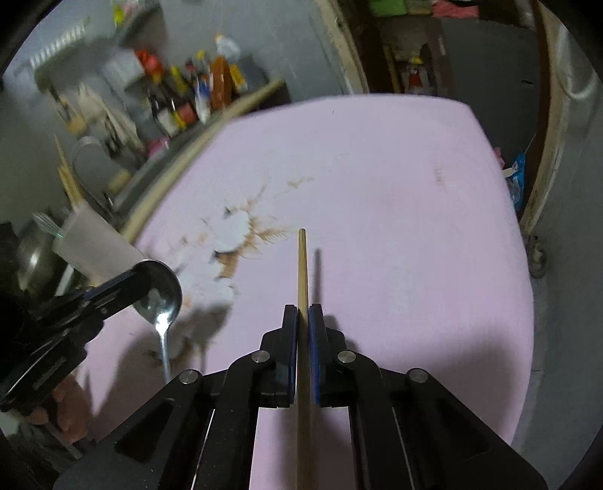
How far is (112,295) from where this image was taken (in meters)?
0.11

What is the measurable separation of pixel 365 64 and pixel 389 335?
81.9cm

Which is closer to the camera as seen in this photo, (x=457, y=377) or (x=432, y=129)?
(x=457, y=377)

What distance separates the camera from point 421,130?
0.654 feet

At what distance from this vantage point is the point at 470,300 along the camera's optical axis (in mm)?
102

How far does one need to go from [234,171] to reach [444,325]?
28.7 cm

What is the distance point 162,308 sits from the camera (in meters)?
0.14

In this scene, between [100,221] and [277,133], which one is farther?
[277,133]

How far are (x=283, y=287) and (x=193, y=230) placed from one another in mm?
151

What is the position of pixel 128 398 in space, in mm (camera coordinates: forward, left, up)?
(150, 172, -149)

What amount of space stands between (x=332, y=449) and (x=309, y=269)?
117 mm

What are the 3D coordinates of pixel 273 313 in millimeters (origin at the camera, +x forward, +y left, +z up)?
(152, 17, -42)

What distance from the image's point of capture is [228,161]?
1.043ft

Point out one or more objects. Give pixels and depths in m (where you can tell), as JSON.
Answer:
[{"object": "table", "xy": [414, 225], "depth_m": 0.144}, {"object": "spoon", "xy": [160, 294], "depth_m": 0.135}, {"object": "chopstick", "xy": [302, 264], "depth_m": 0.143}, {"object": "holder", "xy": [94, 245]}]

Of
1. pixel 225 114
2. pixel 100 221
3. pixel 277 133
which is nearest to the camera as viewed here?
pixel 100 221

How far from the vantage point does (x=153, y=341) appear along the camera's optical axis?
17.9 centimetres

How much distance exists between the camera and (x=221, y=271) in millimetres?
195

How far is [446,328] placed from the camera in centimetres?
10.1
